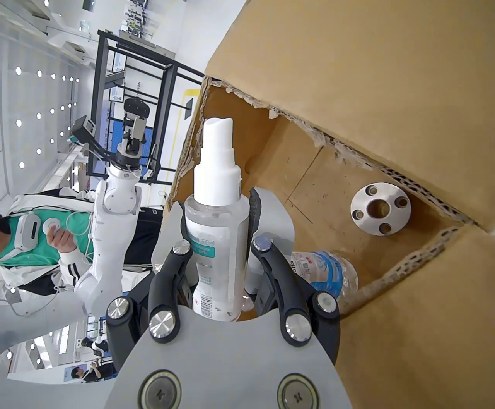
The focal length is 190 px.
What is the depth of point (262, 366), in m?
0.051
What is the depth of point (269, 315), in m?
0.064
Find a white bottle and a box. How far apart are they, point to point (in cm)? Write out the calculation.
White bottle: at (217, 210), depth ≈ 9.9 cm
Box: at (339, 97), depth ≈ 9.5 cm
Difference across the image ≈ 9.0 cm
Depth difference = 9.9 - 9.5 = 0.4 cm
Straight-line distance = √(difference across the image² + depth difference²) = √(9.0² + 0.4²) = 9.0 cm
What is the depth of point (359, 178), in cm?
23.3
